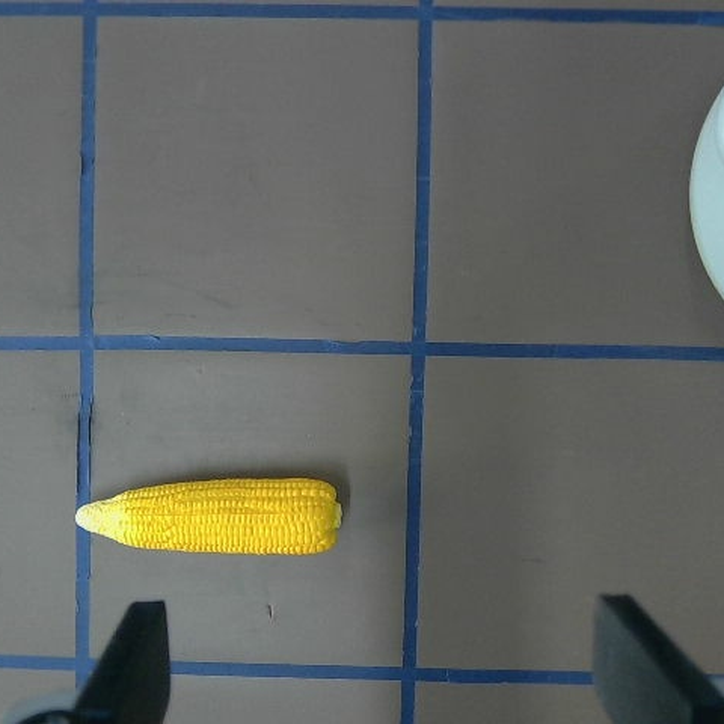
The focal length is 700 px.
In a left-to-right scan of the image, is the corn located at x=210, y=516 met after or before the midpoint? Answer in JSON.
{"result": "before"}

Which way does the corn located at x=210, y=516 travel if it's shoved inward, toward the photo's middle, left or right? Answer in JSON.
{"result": "right"}

